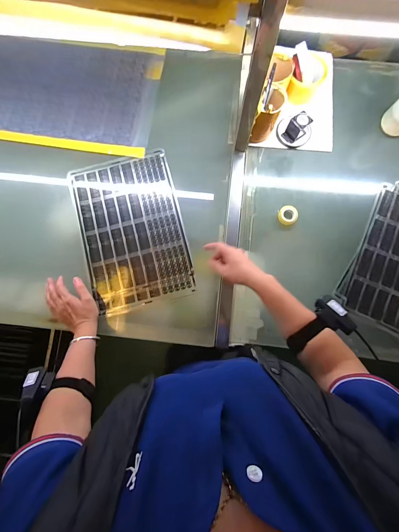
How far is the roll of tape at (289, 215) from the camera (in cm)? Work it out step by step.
Endpoints: (277, 215), (298, 215)
Actual size ≈ 5.0 cm
Size in the image = 298 - 277 = 21 px
Focal length ≈ 240 px
Depth = focal length · actual size / size in the image = 240 · 5.0 / 21 = 57.1 cm
